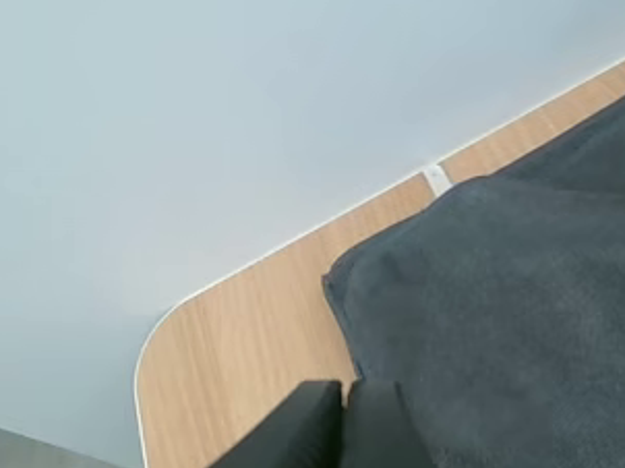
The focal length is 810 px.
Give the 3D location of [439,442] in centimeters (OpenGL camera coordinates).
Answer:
(6.3, -10.2, -39.4)

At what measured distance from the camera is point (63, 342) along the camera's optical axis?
0.52 metres

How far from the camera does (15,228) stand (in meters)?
0.43

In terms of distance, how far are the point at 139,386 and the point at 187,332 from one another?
42 millimetres

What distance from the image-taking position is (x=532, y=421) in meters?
0.37

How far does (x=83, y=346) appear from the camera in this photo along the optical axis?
0.53 metres

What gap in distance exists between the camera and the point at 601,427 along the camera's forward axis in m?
0.36

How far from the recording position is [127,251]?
46.6 centimetres

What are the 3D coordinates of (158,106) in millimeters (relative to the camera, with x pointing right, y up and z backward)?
(-70, 60, -388)

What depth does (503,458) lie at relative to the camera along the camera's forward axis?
14.70 inches

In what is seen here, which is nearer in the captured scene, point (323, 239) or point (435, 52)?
point (435, 52)

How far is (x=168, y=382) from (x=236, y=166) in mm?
147

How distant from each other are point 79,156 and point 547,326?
9.45 inches

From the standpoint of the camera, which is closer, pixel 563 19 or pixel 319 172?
pixel 563 19

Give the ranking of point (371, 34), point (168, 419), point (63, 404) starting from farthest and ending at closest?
point (63, 404), point (168, 419), point (371, 34)

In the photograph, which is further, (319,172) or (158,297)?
(158,297)

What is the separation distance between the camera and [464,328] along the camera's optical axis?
16.25 inches

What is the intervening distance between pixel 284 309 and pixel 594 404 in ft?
0.63

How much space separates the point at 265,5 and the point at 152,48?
53 mm

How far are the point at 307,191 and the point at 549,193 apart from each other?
137mm

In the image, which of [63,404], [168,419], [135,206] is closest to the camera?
[135,206]

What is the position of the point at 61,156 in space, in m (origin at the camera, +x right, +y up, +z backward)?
(-0.115, 0.037, -0.395)

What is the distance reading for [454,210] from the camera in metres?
0.45
